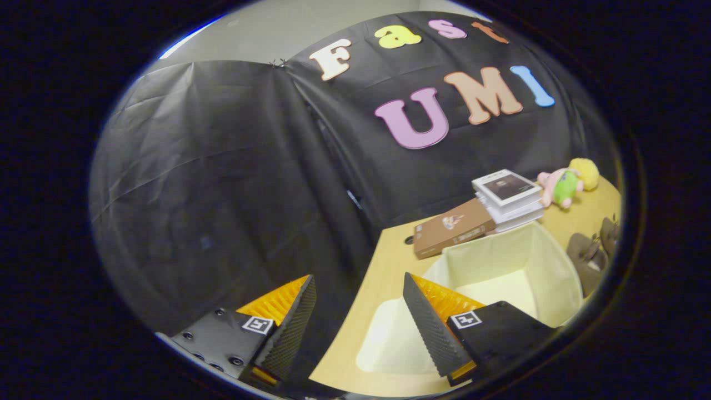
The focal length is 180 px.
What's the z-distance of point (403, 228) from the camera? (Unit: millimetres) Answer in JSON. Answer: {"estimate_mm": 818}
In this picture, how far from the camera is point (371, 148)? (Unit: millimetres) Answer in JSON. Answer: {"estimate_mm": 887}
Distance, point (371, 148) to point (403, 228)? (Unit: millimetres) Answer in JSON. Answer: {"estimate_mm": 486}
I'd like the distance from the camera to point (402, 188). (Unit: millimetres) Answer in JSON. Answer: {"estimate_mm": 930}
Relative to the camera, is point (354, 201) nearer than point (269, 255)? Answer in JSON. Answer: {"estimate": false}
